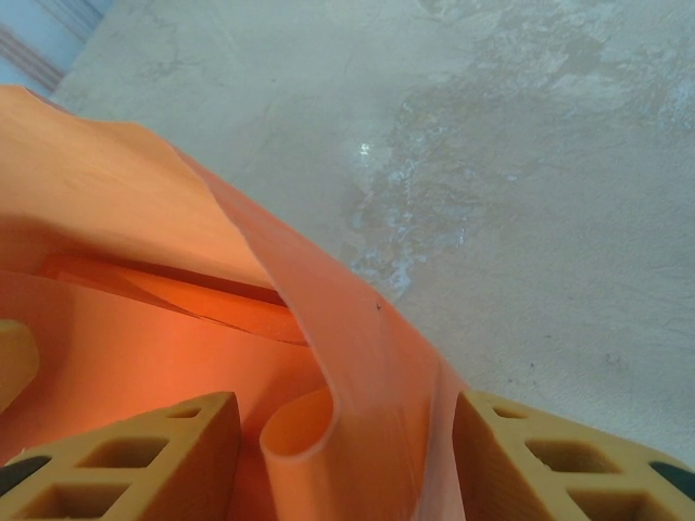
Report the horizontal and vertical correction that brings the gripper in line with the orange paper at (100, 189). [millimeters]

68 millimetres left, then 37 millimetres up.

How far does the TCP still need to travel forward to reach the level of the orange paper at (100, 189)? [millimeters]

Approx. 43 millimetres.

